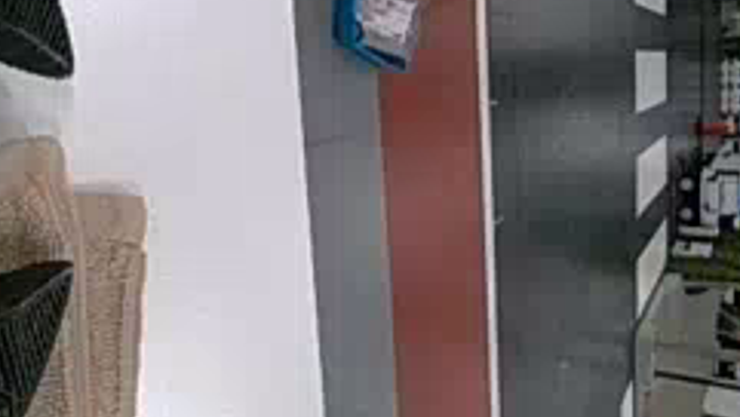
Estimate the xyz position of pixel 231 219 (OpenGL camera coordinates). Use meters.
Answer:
(-0.060, -0.004, -0.283)

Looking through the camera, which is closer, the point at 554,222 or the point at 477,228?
the point at 477,228

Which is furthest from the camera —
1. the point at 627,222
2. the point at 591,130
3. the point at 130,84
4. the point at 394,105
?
the point at 627,222

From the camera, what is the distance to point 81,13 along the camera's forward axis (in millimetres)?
213

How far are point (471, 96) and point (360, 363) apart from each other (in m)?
1.23

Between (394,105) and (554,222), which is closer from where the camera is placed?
(394,105)

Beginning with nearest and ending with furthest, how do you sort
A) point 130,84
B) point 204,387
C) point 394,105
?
point 130,84 < point 204,387 < point 394,105

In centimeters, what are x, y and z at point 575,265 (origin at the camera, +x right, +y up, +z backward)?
(126.9, -34.6, -431.8)

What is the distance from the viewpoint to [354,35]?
5.861ft

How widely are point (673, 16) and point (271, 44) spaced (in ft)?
28.85

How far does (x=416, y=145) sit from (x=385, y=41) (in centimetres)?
54.9

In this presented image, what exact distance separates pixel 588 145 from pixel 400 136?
2696 millimetres

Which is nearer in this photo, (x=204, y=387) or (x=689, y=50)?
(x=204, y=387)

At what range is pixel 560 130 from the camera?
3936 mm

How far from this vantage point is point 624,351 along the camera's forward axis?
584.7 centimetres

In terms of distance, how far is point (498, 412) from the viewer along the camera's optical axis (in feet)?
10.48

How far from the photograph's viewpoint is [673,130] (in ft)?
27.02

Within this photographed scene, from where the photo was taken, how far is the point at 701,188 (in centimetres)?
847.0

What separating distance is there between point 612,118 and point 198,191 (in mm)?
5266

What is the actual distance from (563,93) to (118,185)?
13.007 ft

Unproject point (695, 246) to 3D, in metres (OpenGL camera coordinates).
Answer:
(3.944, -0.450, -8.543)

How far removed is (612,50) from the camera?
5.07 m

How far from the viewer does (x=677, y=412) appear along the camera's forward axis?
27.349ft
